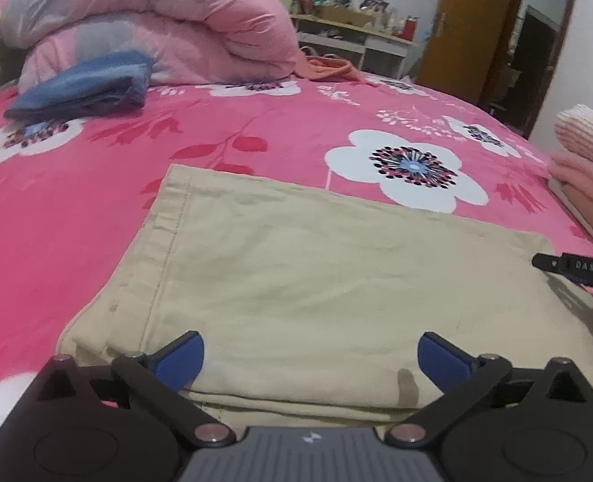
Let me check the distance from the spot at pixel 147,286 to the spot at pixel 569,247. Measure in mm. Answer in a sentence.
From the spot at pixel 147,286 to the spot at pixel 569,247 it is 535 mm.
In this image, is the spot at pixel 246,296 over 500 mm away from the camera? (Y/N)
N
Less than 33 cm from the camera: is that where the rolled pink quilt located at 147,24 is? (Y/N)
N
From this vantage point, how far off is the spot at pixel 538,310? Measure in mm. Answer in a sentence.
The spot at pixel 538,310 sits 230 mm from the camera.
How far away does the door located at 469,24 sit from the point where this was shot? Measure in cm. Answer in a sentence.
The camera is separated from the door located at 469,24 by 183.5 cm.
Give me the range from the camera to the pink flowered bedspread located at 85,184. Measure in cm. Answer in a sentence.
Along the camera's viewing axis, the pink flowered bedspread located at 85,184 is 30.1 cm out.
